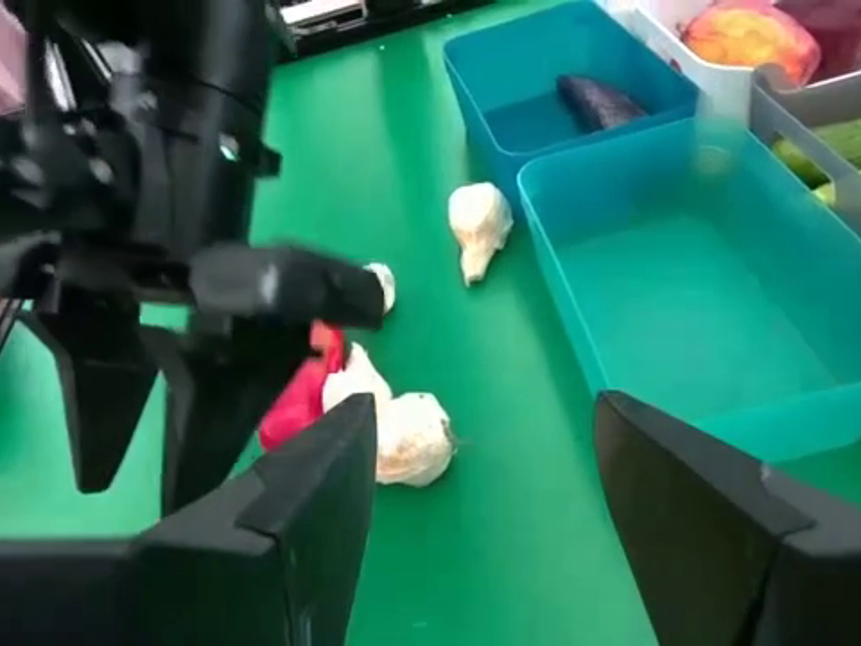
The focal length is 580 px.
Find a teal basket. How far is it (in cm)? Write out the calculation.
Position in the image: (739, 314)
Edges: (557, 153), (858, 438)
Apparent size = sqrt((858 - 557)**2 + (438 - 153)**2) = 415 px
Actual size ~ 20.2 cm
Distance from the camera = focal length * actual size / apparent size = 580 * 20.2 / 415 = 28.2 cm
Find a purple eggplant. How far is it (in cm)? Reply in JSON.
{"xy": [603, 108], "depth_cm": 41.6}
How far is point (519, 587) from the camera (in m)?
0.249
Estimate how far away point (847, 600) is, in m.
0.049
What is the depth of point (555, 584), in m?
0.246
